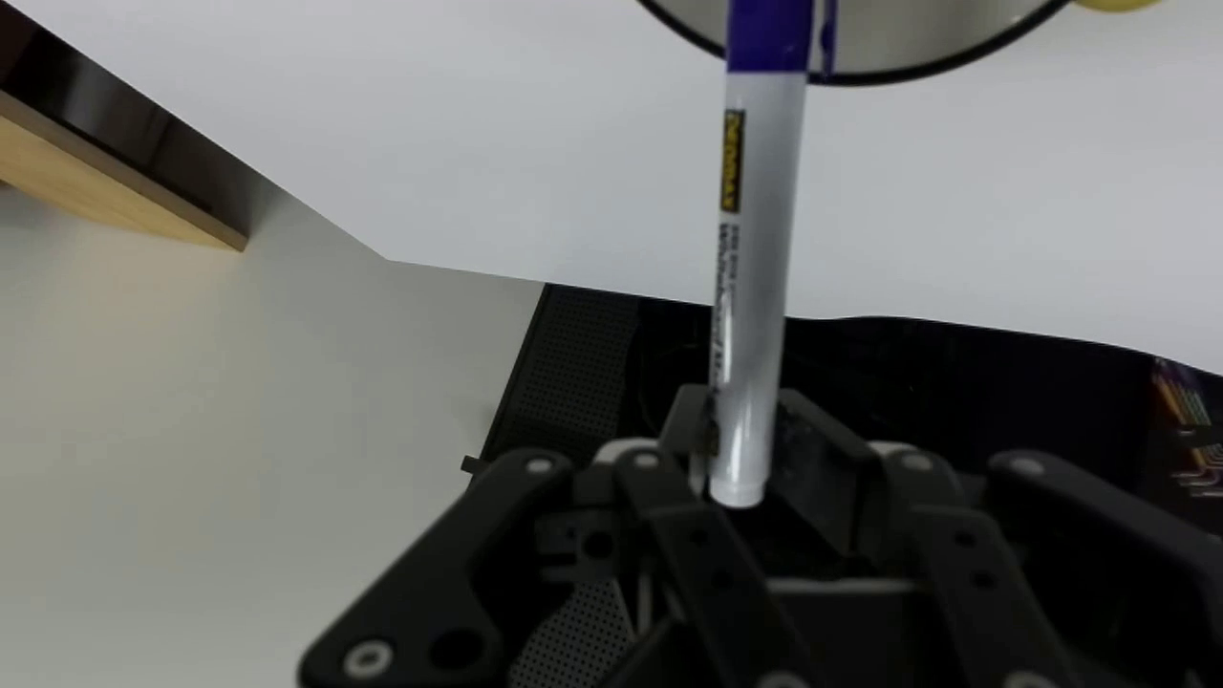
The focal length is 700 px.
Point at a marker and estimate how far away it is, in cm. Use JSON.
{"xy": [756, 257], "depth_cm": 14.1}
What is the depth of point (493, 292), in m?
1.20
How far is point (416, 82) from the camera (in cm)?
39.0
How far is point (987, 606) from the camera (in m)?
0.08
